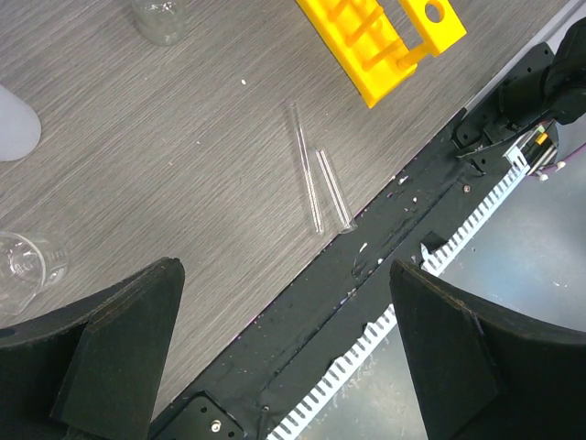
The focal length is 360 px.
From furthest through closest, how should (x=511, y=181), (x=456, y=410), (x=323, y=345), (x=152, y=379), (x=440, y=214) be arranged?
(x=511, y=181), (x=440, y=214), (x=323, y=345), (x=152, y=379), (x=456, y=410)

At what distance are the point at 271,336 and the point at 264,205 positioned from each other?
0.460ft

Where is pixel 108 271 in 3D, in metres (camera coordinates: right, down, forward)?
(-0.177, 0.047, 0.340)

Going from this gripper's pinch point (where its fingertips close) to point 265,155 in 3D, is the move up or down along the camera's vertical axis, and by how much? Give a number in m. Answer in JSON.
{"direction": "up", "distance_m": 0.089}

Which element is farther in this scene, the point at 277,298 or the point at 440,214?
the point at 440,214

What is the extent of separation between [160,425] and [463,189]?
0.433 m

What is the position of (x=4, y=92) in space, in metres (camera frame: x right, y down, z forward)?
(-0.216, -0.096, 0.265)

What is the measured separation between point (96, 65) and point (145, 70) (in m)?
0.043

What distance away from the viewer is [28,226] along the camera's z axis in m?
0.322

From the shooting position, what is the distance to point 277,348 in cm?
38.6

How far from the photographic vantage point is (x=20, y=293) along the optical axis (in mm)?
320

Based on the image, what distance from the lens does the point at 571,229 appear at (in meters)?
0.504

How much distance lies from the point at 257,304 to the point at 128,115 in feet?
0.747

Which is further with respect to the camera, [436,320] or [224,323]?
[224,323]

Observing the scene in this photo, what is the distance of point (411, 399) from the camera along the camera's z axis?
430mm

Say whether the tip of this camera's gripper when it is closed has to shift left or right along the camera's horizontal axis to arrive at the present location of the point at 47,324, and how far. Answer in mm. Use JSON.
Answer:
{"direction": "left", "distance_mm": 52}

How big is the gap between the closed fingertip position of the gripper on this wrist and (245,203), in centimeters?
23.5

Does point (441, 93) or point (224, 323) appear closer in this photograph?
point (224, 323)

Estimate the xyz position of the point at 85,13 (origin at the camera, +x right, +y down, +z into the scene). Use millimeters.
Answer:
(-196, -196, 334)

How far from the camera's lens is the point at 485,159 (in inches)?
17.77

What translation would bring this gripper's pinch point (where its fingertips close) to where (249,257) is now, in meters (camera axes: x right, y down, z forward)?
(-0.043, 0.019, 0.228)

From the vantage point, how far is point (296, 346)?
0.393 meters

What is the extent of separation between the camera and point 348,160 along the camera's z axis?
40.9 cm

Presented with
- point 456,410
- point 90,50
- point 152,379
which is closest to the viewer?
point 456,410

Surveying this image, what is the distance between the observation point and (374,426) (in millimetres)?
418

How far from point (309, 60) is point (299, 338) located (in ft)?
1.005

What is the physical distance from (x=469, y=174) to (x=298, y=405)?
34.5 centimetres
